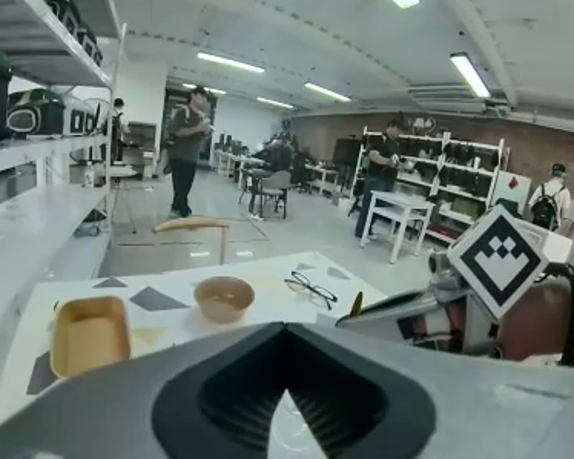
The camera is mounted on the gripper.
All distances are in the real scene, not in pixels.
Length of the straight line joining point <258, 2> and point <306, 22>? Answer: about 70cm
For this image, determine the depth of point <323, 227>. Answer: about 349cm
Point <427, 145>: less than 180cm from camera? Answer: no
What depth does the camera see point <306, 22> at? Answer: about 239cm
